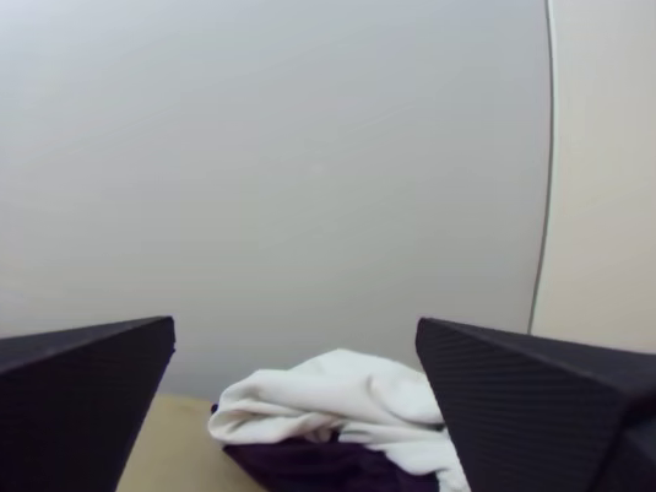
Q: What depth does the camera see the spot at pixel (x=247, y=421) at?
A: About 0.341 m from the camera.
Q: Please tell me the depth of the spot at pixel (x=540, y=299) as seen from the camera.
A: 0.747 m.
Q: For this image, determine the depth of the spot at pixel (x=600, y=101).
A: Depth: 0.694 m.
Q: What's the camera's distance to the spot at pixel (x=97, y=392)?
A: It's 0.070 m away.
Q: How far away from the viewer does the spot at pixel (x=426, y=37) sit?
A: 0.668 m or so.
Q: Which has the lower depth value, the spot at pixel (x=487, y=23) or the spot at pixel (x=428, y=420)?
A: Closer: the spot at pixel (x=428, y=420)
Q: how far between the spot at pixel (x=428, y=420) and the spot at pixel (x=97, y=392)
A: I get 0.265 m.
